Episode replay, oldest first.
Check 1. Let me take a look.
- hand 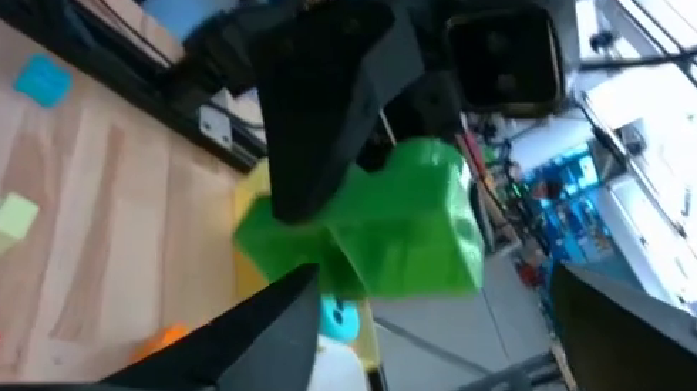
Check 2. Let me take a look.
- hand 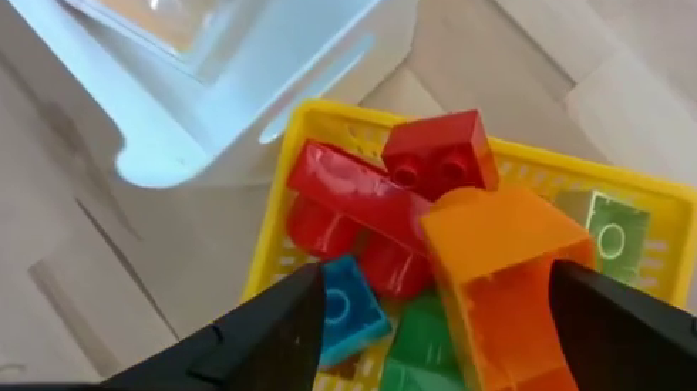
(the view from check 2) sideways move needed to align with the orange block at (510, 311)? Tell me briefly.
Around 1.3 centimetres right.
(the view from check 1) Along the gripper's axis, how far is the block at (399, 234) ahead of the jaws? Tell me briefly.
Around 0.9 centimetres forward.
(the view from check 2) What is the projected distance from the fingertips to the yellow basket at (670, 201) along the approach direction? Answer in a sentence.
It's 5.8 centimetres.
